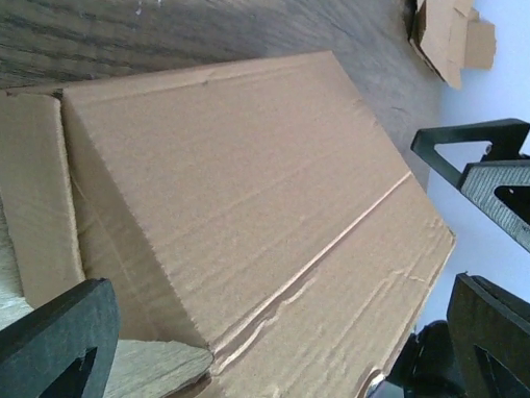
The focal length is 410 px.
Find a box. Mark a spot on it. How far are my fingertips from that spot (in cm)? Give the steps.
Where the fingertips would meet: pixel (283, 300), depth ≈ 9.5 cm
Box: pixel (261, 230), depth ≈ 14.7 cm
Ahead = object depth − fingertip depth = 14.7 − 9.5 = 5.2 cm
Right of the fingertips ≈ -0.8 cm
Down from the fingertips ≈ -0.6 cm
Total distance = √(ahead² + right² + down²) = √(5.2² + (-0.8)² + (-0.6)²) = 5.3 cm
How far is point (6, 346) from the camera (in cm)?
6.2
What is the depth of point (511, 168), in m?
0.192
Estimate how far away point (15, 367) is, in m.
0.061
